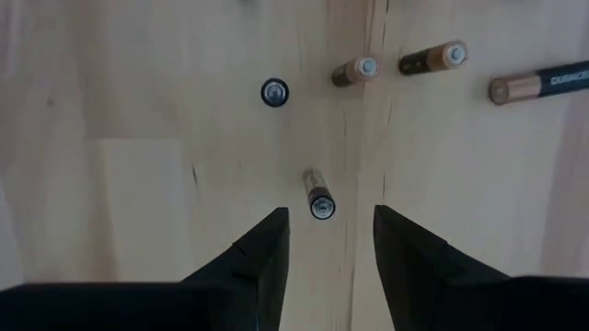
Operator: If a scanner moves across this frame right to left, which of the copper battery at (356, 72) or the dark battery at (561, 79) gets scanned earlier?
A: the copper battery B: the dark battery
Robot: B
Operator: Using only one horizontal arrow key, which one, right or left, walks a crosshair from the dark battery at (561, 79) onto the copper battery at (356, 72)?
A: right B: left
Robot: B
